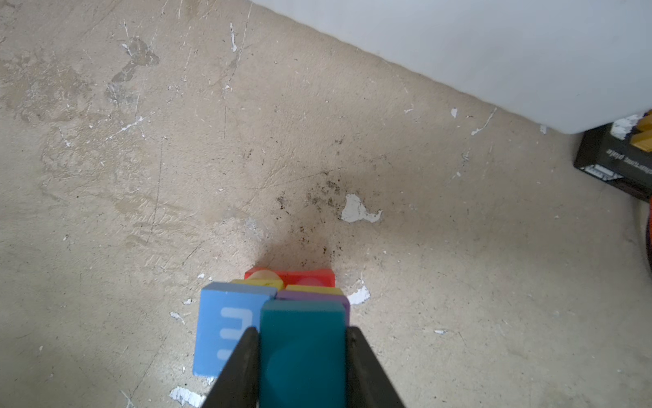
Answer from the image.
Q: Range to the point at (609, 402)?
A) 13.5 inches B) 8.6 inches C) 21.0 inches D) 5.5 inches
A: B
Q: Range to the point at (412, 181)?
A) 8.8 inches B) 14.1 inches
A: A
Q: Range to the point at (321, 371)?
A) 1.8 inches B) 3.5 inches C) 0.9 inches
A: B
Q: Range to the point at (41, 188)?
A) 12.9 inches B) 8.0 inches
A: B
